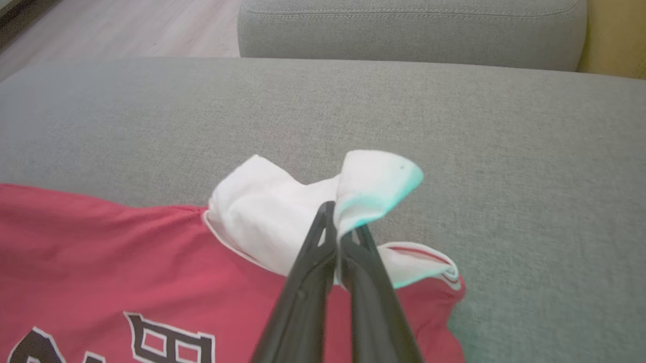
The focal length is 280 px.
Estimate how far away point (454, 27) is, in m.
0.390
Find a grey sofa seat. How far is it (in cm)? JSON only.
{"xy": [486, 11], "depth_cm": 37.5}
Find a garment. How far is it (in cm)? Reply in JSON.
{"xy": [112, 288], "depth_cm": 19.2}
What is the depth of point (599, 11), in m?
0.374
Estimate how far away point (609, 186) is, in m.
0.186
